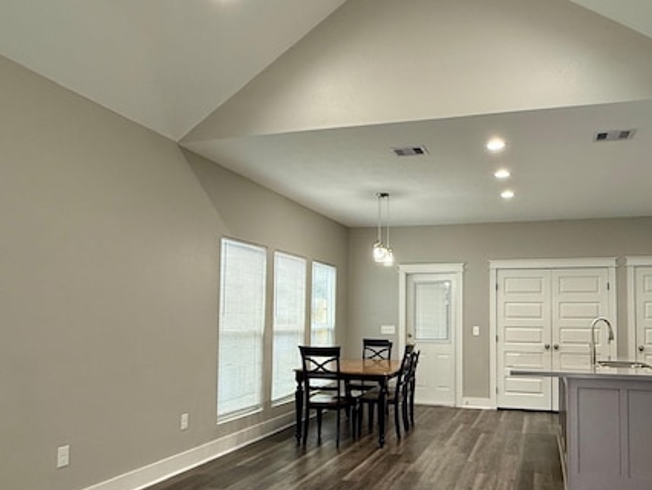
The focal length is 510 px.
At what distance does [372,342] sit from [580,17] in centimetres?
452

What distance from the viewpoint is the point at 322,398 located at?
526cm

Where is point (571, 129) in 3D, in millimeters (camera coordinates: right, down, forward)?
(1801, -843, 3619)

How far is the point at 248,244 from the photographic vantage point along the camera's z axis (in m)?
5.49

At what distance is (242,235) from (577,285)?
4565mm

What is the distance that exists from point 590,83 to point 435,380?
200 inches

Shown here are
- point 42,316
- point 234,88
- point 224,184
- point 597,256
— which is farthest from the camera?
point 597,256

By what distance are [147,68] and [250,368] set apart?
3043 millimetres

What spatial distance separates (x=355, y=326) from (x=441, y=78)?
16.0 ft

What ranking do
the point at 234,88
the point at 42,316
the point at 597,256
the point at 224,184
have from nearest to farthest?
the point at 42,316 < the point at 234,88 < the point at 224,184 < the point at 597,256

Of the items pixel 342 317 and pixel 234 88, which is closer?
pixel 234 88

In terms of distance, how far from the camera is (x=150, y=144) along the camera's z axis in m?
4.25

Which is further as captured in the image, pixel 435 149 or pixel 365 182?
pixel 365 182

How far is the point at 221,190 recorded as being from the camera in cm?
506

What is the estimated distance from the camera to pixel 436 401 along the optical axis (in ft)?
23.7

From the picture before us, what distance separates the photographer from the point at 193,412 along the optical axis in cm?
454

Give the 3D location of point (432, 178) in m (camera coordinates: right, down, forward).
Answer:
(1.08, -0.66, 5.09)

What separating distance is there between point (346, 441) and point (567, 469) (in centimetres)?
229

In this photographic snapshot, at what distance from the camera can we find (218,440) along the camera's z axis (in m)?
4.82

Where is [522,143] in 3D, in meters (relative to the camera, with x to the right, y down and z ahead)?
(1.57, -0.80, 3.96)

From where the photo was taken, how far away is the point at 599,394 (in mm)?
3506

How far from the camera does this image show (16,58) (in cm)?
328

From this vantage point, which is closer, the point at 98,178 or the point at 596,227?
the point at 98,178
